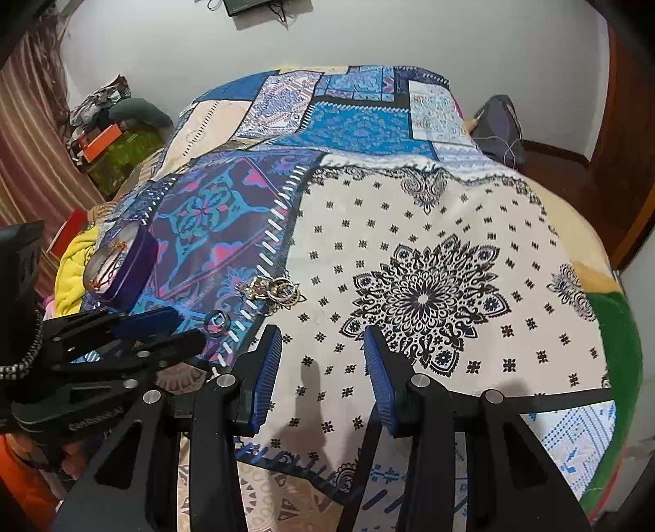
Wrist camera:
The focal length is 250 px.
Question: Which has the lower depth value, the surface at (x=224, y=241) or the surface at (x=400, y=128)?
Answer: the surface at (x=224, y=241)

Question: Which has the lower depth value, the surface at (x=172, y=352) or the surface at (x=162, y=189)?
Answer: the surface at (x=172, y=352)

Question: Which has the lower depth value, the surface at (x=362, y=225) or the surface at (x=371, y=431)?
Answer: the surface at (x=371, y=431)

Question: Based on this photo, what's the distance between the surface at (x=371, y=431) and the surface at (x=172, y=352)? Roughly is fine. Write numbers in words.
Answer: twelve centimetres

